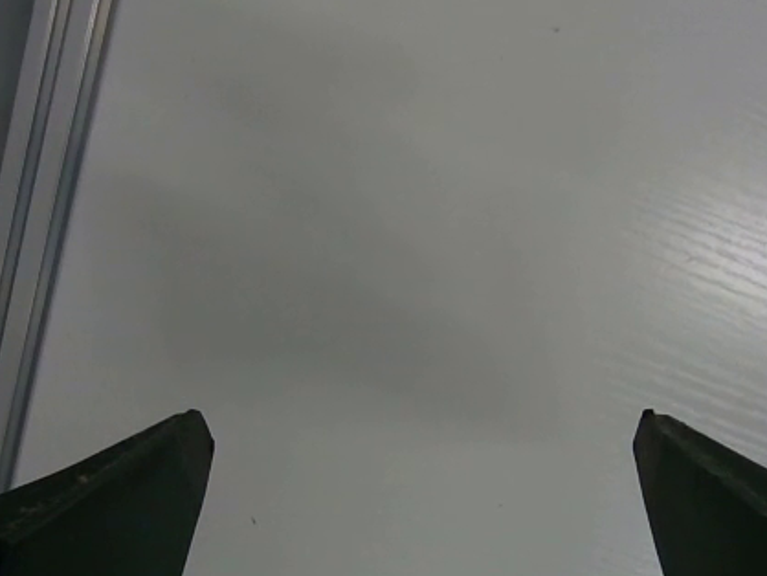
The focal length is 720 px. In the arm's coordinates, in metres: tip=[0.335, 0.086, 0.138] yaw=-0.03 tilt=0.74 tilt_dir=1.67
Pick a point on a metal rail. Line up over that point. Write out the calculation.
Metal rail: at (50, 173)
Spot straight below the gripper: (474, 339)
Error right in the picture: about -0.178 m
Error up in the picture: about 0.068 m
Picture right, in the arm's axes = (cos(yaw), sin(yaw)) = (cos(-0.03), sin(-0.03)) = (1.000, -0.030)
Picture up, in the arm's axes = (-sin(yaw), cos(yaw)) = (0.030, 1.000)
Move = error right * picture right + error up * picture up = -0.178 * (1.000, -0.030) + 0.068 * (0.030, 1.000) = (-0.176, 0.073) m
New position = tip + move = (0.335, 0.086) + (-0.176, 0.073) = (0.159, 0.159) m
Length of the move = sqrt((-0.176)^2 + 0.073^2) = 0.191 m
Lined up already (within 0.02 m)? 0.191 >= 0.02, so no
